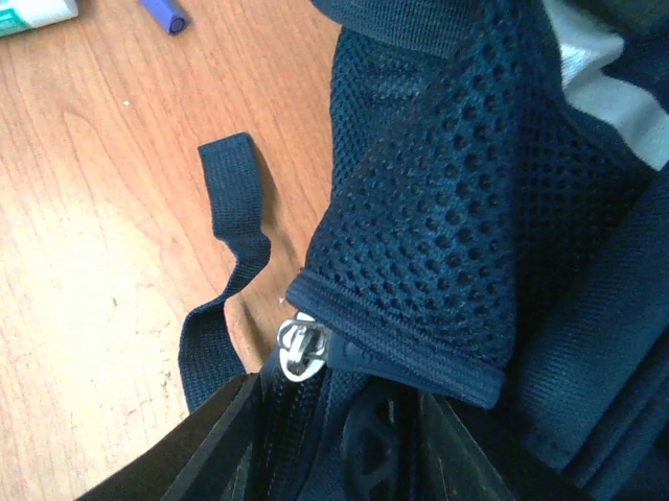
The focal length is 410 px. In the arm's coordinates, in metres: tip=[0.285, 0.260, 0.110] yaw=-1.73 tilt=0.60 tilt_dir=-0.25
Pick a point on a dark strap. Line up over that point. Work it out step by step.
Dark strap: at (210, 360)
Spot straight below the gripper: (339, 394)
Error right in the image ≈ -0.047 m
Error up in the image ≈ 0.000 m
Image right, in the arm's axes = (cos(yaw), sin(yaw)) = (cos(-1.73), sin(-1.73)) = (-0.159, -0.987)
Image up, in the arm's axes = (-sin(yaw), cos(yaw)) = (0.987, -0.159)
Move = error right × image right + error up × image up = -0.047 × (-0.159, -0.987) + 0.000 × (0.987, -0.159) = (0.007, 0.046) m
Goal = tip + move = (0.285, 0.260) + (0.007, 0.046) = (0.292, 0.306) m
Length of the move = √(0.007² + 0.046²) = 0.047 m
Already lined up (within 0.02 m)? 0.047 ≥ 0.02, so no
